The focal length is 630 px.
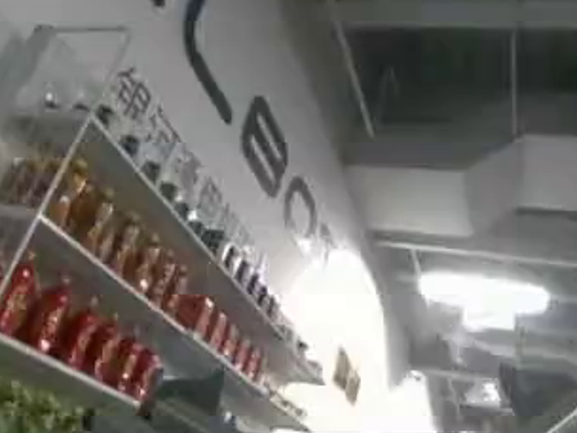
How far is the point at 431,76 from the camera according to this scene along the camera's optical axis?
4964 millimetres

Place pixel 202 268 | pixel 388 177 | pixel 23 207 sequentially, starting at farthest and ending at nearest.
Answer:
pixel 388 177, pixel 202 268, pixel 23 207

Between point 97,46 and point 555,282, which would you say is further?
point 555,282

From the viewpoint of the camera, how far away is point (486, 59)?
14.974ft

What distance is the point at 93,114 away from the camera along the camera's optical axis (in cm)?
182.4

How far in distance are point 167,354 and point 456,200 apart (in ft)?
9.97

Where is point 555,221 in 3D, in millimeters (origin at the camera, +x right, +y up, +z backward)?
(2410, -42, -5489)

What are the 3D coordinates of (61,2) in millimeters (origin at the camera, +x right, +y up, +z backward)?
(-763, 723, -2207)

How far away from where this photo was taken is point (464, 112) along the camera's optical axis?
4.84 m

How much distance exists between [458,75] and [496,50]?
43.1 cm

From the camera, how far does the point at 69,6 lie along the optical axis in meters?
2.25

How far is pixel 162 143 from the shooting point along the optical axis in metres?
2.77

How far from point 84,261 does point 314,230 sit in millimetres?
2815

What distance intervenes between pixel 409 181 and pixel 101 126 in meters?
3.39

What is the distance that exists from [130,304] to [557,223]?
443.2 cm

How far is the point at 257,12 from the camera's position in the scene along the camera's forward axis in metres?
3.51

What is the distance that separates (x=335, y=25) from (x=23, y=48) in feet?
8.14

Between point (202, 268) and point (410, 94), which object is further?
point (410, 94)

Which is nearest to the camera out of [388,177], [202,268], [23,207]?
[23,207]

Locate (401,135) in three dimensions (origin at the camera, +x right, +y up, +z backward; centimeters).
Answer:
(90.5, 63.7, -495.1)

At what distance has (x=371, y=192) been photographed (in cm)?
524.2

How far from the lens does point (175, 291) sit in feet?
8.14

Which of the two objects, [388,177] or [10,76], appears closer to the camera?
[10,76]
